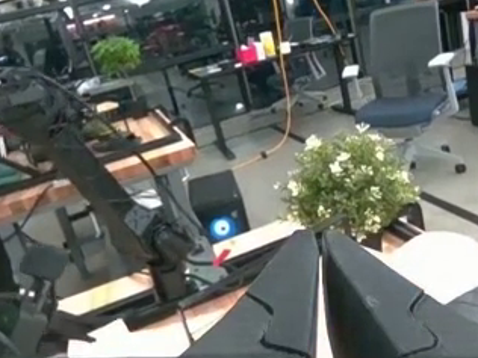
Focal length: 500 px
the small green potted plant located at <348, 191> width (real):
158 mm
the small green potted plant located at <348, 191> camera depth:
635 mm
